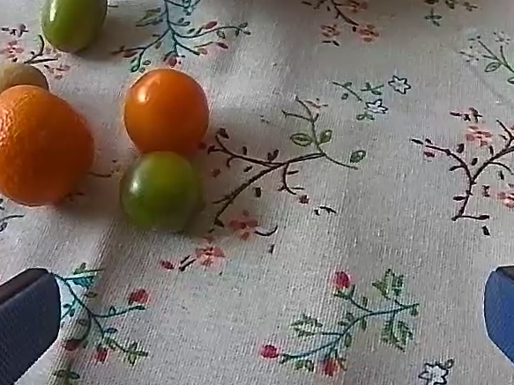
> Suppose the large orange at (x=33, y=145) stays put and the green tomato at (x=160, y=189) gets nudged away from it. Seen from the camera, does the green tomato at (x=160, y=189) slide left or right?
right
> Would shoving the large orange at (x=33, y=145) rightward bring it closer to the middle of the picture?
yes
